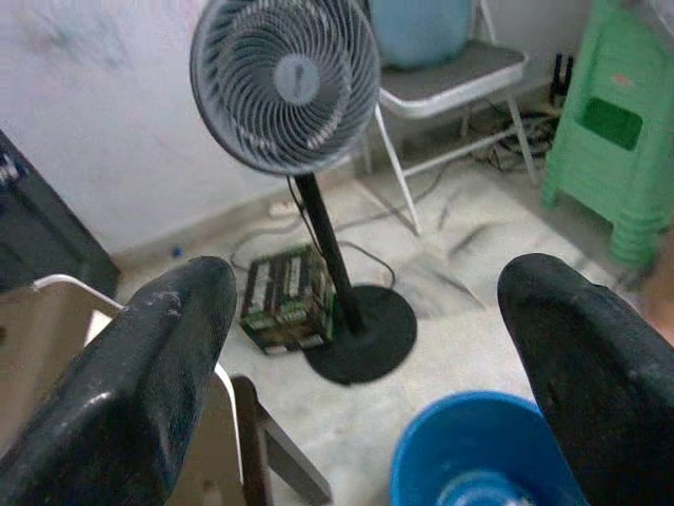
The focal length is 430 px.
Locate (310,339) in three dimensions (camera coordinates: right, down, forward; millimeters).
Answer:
(-68, 199, 1004)

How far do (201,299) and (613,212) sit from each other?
1.128m

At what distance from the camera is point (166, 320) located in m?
0.067

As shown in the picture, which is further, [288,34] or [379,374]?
[379,374]

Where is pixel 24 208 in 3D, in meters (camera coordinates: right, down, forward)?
(-0.790, -0.118, 1.075)

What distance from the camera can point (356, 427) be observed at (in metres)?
0.891

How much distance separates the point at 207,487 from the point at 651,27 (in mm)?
944

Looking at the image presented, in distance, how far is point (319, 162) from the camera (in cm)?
61.3

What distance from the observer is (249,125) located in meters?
0.560

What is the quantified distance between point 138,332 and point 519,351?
0.253 feet

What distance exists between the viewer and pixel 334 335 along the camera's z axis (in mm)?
1031

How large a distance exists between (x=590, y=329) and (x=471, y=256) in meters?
1.101

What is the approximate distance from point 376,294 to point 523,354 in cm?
99.8

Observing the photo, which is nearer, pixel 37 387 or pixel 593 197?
pixel 37 387

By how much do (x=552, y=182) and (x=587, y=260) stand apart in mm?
231

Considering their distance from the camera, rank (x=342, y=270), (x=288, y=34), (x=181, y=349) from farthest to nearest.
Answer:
(x=342, y=270)
(x=288, y=34)
(x=181, y=349)

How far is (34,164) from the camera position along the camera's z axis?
46.32 inches

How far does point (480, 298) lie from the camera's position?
40.60 inches

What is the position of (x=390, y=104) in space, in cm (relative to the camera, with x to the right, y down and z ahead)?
(13.1, -38.5, 109.8)

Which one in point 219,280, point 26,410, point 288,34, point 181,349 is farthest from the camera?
point 288,34

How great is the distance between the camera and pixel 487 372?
0.906m

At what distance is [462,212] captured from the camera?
124.6 cm

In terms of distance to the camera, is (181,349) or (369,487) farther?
(369,487)
